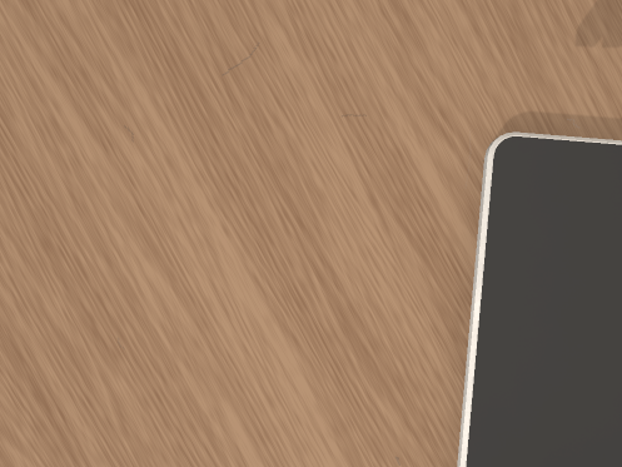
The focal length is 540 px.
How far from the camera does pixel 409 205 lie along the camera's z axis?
0.730 feet

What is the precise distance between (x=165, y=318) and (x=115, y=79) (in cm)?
10.1

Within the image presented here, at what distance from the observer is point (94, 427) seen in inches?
9.10

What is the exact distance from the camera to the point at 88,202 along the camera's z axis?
23.2cm

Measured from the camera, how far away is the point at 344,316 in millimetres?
224

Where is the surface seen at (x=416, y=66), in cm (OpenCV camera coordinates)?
(4.4, -6.9, 22.3)

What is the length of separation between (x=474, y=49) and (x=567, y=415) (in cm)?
15.4

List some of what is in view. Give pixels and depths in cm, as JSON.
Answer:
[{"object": "phone", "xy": [565, 327], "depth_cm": 21.0}]

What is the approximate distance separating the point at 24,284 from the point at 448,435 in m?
0.189

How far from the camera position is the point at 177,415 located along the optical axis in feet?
0.751

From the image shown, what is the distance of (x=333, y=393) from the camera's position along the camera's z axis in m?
0.224

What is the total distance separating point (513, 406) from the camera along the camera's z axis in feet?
0.693

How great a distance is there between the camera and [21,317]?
0.765 feet

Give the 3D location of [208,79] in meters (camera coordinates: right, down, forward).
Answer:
(-0.042, -0.064, 0.228)

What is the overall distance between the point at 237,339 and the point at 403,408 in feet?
0.249
